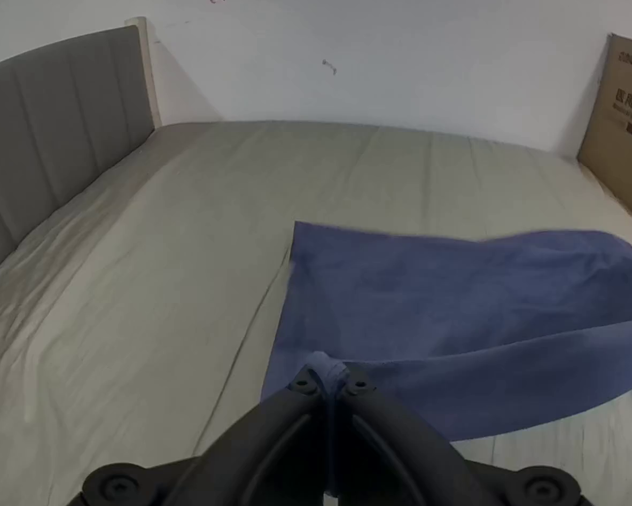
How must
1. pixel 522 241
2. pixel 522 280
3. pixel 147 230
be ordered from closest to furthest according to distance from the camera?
pixel 522 280 < pixel 522 241 < pixel 147 230

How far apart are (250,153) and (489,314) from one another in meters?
0.587

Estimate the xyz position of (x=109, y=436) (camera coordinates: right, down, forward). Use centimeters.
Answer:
(-20.0, 17.8, 21.5)

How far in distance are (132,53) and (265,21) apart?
0.413m

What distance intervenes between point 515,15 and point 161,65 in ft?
3.635

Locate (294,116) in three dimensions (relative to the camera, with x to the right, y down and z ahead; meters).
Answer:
(-0.072, -0.422, 0.882)

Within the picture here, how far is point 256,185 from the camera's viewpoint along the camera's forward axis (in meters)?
0.555

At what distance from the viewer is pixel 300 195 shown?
0.525 metres

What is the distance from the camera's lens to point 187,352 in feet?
0.966

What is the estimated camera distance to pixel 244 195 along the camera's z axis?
0.527 metres

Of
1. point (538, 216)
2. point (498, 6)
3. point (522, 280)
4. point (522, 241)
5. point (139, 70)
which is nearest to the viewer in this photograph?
point (522, 280)

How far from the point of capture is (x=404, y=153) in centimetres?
68.1

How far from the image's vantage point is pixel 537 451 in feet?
0.648

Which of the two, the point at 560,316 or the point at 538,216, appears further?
the point at 538,216

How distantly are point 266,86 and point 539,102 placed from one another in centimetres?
88.0

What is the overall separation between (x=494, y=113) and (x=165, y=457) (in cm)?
109.2

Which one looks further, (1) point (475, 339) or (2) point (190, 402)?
(1) point (475, 339)

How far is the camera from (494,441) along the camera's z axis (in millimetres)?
211

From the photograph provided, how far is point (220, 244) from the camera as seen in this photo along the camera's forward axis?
424 millimetres

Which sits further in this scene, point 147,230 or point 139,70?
point 139,70

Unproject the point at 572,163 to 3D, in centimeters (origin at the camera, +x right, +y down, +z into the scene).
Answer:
(86.4, -29.1, 74.9)

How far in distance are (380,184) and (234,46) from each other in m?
0.633

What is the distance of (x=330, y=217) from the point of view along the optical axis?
475 mm
